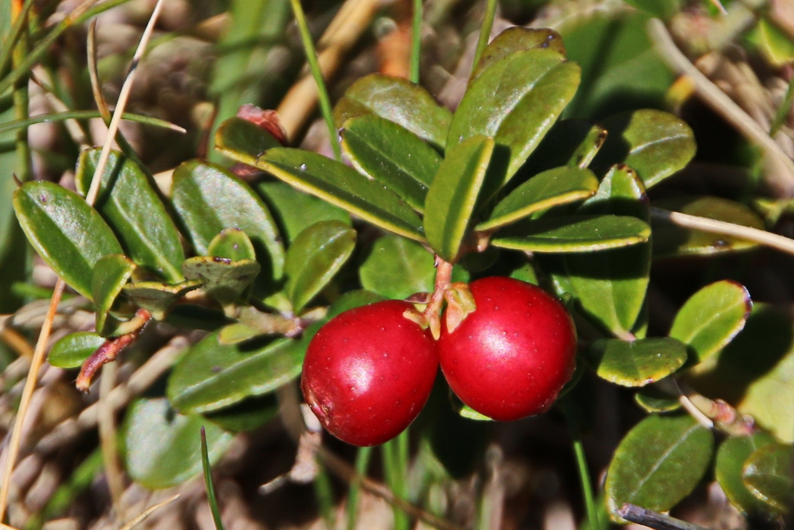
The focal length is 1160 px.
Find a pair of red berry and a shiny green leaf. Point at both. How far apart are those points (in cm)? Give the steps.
Pair of red berry: pixel (408, 357), depth ≈ 6.8 cm
Shiny green leaf: pixel (342, 189), depth ≈ 7.1 cm
Gap across the image ≈ 1.1 cm
Depth gap = 7.1 − 6.8 = 0.3 cm
Straight-line distance = √(gap across the image² + depth gap²) = √(1.1² + 0.3²) = 1.1 cm
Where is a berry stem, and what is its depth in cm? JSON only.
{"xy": [438, 296], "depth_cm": 7.0}
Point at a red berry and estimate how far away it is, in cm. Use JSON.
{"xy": [510, 350], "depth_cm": 6.6}
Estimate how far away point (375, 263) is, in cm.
8.3
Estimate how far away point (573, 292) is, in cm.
8.1
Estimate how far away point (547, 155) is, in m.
0.079
